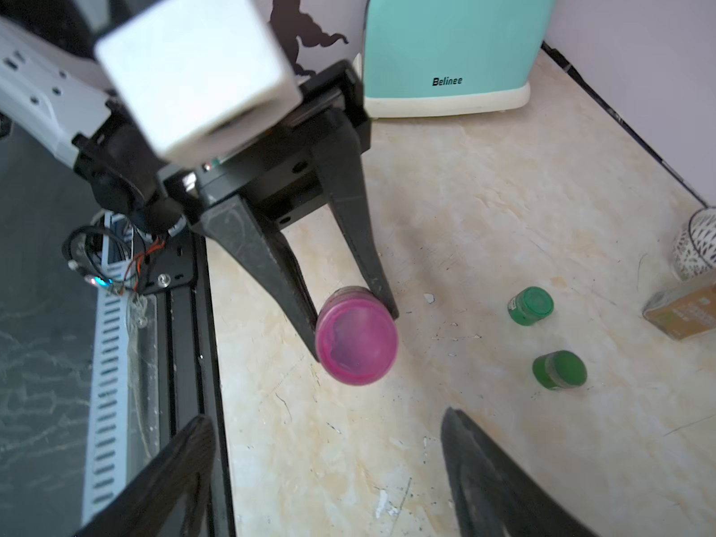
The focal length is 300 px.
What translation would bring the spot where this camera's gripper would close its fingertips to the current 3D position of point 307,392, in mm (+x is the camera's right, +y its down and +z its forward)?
(-47, 76, 228)

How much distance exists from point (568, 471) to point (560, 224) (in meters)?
0.285

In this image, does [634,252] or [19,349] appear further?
[634,252]

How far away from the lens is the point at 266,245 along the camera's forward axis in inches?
4.82

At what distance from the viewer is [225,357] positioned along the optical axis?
33.0cm

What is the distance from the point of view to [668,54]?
0.514m

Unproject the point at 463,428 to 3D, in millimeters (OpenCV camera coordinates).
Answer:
(30, 43, 92)

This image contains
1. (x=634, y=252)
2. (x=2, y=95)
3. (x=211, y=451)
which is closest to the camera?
(x=211, y=451)

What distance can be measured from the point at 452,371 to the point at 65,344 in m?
0.441

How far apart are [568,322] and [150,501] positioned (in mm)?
439

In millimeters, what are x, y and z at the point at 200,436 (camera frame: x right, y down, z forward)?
(-46, 45, 83)

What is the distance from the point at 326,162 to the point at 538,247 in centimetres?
40.2

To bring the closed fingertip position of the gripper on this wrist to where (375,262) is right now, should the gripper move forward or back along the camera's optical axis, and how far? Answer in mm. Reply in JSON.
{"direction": "forward", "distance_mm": 36}

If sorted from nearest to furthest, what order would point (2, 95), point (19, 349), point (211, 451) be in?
point (211, 451)
point (2, 95)
point (19, 349)

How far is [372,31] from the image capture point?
16.19 inches

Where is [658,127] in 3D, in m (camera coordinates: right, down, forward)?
(0.493, -0.218, 0.551)

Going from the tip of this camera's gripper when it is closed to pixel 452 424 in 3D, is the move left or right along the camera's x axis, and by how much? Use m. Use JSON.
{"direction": "right", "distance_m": 0.039}

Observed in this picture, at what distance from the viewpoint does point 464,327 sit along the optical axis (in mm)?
374

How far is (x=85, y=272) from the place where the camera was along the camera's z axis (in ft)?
1.096

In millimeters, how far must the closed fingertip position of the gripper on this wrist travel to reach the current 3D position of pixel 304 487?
245

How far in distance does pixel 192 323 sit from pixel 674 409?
532 millimetres

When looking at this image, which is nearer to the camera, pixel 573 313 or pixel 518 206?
pixel 573 313

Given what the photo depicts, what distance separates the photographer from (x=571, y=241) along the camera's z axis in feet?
1.450

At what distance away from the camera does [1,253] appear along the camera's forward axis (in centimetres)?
35.0

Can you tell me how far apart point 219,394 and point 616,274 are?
506 mm

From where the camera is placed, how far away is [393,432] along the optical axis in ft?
1.041
